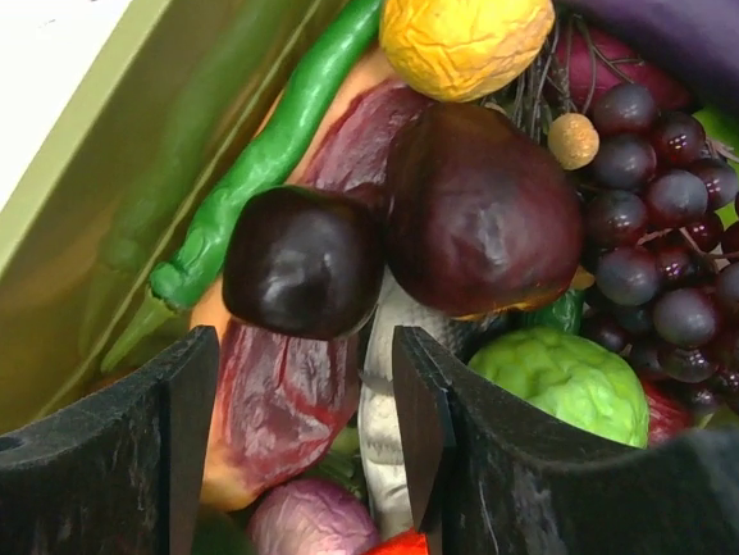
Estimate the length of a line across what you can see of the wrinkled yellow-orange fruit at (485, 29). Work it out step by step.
Real size: about 6.0 cm
Edges: (381, 29), (550, 29)
Size in pixels = 550 - 381 = 169 px
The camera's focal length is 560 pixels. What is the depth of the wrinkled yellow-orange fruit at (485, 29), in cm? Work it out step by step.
Depth = focal length * real size / size in pixels = 560 * 6.0 / 169 = 19.9 cm
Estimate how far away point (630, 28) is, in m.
0.208
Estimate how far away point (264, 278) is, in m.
0.194
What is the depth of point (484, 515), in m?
0.071
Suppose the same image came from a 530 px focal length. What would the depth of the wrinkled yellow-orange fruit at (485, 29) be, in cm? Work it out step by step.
Depth = focal length * real size / size in pixels = 530 * 6.0 / 169 = 18.8 cm
